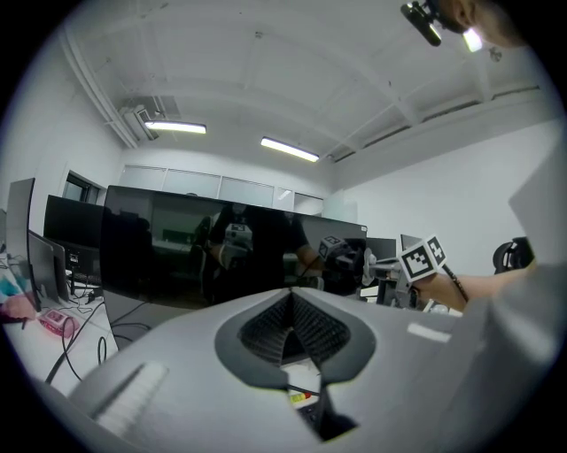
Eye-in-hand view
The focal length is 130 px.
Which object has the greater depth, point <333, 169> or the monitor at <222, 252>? point <333, 169>
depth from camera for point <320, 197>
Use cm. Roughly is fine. 343
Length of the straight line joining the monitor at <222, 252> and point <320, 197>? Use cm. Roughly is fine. 345
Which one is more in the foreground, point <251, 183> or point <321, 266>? point <321, 266>
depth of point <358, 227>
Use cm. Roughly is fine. 33
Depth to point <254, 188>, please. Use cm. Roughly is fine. 277
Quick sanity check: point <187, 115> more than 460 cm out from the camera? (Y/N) N.
